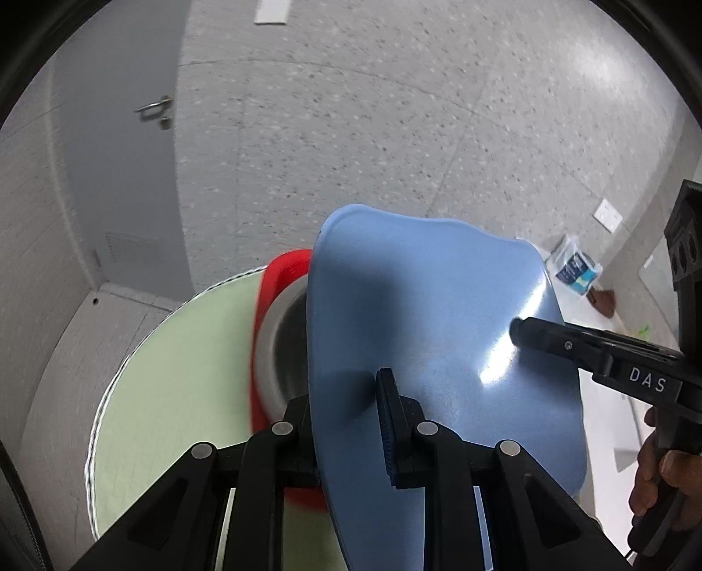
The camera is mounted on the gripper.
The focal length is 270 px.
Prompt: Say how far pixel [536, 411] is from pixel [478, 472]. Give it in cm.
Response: ~15.2 cm

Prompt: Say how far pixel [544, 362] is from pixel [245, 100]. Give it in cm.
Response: ~69.8 cm

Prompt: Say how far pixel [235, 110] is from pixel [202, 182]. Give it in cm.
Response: ~22.8 cm

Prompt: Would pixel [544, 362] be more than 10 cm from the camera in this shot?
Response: yep

